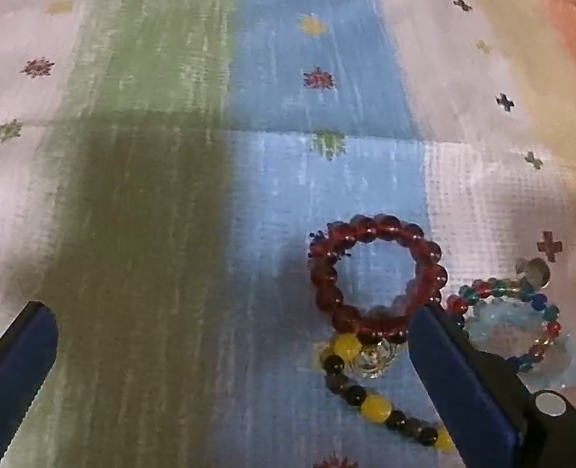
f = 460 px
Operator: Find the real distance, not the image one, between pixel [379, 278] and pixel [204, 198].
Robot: My estimate is 99 mm.
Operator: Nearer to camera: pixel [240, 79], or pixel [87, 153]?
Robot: Looks like pixel [87, 153].
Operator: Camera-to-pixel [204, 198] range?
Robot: Approximately 236 mm.
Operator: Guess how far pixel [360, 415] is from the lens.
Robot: Around 201 mm.
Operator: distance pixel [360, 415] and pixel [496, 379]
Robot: I'd say 129 mm.
